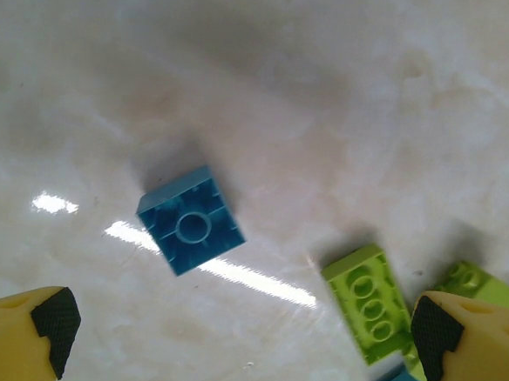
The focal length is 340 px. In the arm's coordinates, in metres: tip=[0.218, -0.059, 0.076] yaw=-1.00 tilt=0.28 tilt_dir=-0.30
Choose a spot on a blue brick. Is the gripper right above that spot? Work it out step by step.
Blue brick: at (186, 215)
Going straight down, the gripper lands at: (218, 235)
Offset right in the image ~ -0.013 m
Offset up in the image ~ 0.009 m
Image right, in the arm's axes = (cos(yaw), sin(yaw)) = (cos(-1.00), sin(-1.00)) = (0.540, -0.841)
Image up, in the arm's axes = (-sin(yaw), cos(yaw)) = (0.841, 0.540)
Move = offset right * image right + offset up * image up = -0.013 * (0.540, -0.841) + 0.009 * (0.841, 0.540) = (0.001, 0.016) m
New position = tip + move = (0.218, -0.059) + (0.001, 0.016) = (0.219, -0.043) m
Length of the move = sqrt(0.001**2 + 0.016**2) = 0.016 m
Lined up (within 0.02 m)? 0.016 < 0.02, so yes
